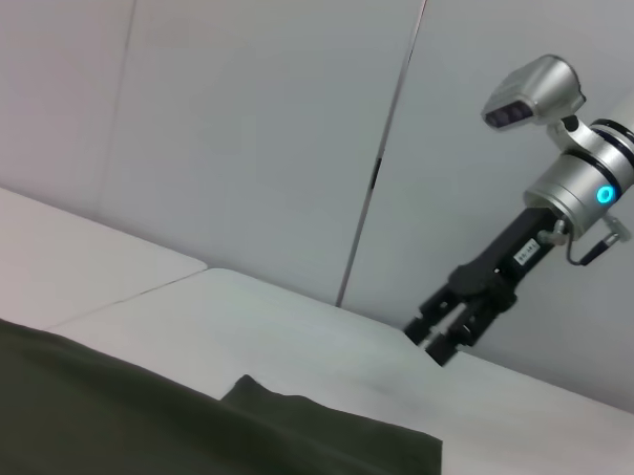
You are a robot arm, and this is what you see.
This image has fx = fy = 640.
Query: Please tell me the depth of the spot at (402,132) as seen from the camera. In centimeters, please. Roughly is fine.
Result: Around 77 cm
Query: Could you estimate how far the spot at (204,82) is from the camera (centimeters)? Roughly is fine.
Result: Around 84 cm
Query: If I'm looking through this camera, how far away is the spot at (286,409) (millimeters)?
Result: Around 529 mm
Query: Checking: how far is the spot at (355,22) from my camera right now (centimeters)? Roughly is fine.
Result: Around 77 cm
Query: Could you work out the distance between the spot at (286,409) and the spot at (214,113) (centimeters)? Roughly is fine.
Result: Around 45 cm
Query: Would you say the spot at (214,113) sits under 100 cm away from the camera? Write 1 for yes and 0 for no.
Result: 1
